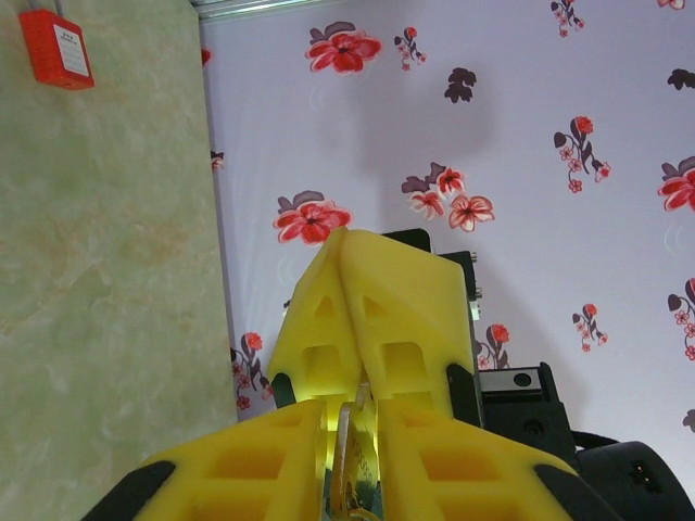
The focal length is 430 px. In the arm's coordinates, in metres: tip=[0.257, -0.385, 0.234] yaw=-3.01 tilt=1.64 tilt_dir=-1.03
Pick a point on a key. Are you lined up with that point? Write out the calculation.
Key: at (354, 469)
Spot straight below the gripper: (352, 393)
Offset right in the picture ≈ 0.017 m
Offset up in the picture ≈ -0.001 m
Picture right, in the arm's axes = (cos(yaw), sin(yaw)) = (cos(-3.01), sin(-3.01)) = (-0.991, -0.131)
Picture up, in the arm's axes = (-sin(yaw), cos(yaw)) = (0.131, -0.991)
Move = offset right * picture right + offset up * picture up = 0.017 * (-0.991, -0.131) + (-0.001) * (0.131, -0.991) = (-0.017, -0.001) m
New position = tip + move = (0.257, -0.385) + (-0.017, -0.001) = (0.240, -0.386) m
Distance to move = sqrt((-0.017)^2 + (-0.001)^2) = 0.017 m
Lined up (within 0.02 m)? 0.017 < 0.02, so yes
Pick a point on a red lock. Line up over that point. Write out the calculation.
Red lock: at (54, 49)
Spot straight below the gripper: (352, 393)
Offset right in the picture ≈ -0.190 m
Offset up in the picture ≈ 0.219 m
Picture right, in the arm's axes = (cos(yaw), sin(yaw)) = (cos(-3.01), sin(-3.01)) = (-0.991, -0.131)
Picture up, in the arm's axes = (-sin(yaw), cos(yaw)) = (0.131, -0.991)
Move = offset right * picture right + offset up * picture up = -0.190 * (-0.991, -0.131) + 0.219 * (0.131, -0.991) = (0.217, -0.192) m
New position = tip + move = (0.257, -0.385) + (0.217, -0.192) = (0.474, -0.577) m
Distance to move = sqrt(0.217^2 + (-0.192)^2) = 0.290 m
Lined up before the move (within 0.02 m)? 0.290 >= 0.02, so no
